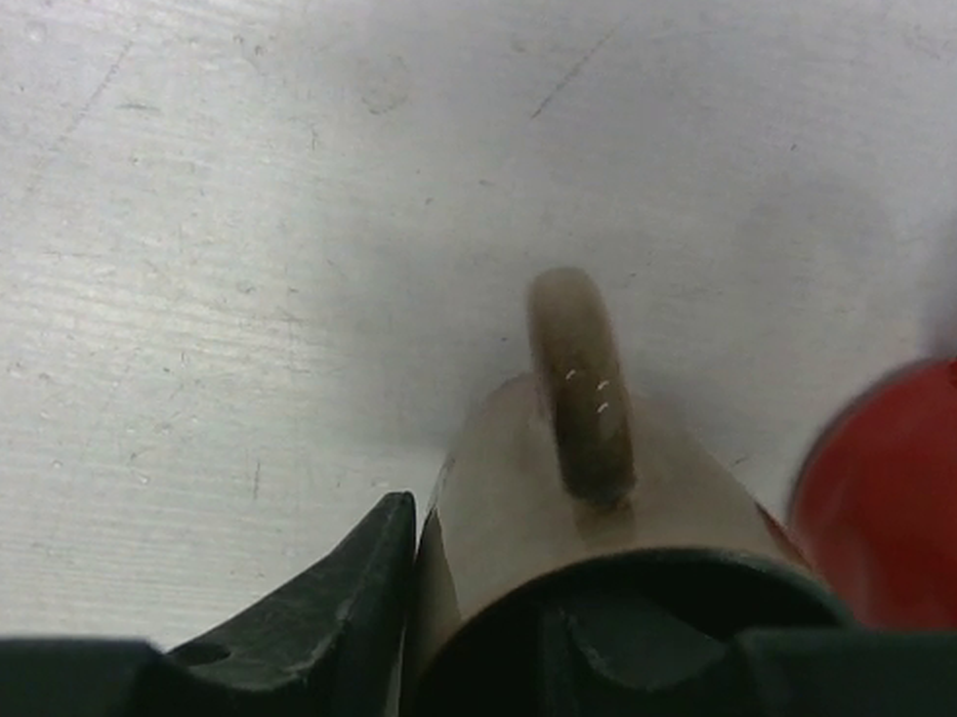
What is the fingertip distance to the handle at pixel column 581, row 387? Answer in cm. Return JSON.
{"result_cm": 6.4}
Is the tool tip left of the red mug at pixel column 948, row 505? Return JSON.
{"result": true}
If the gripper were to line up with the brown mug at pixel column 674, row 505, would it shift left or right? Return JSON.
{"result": "right"}
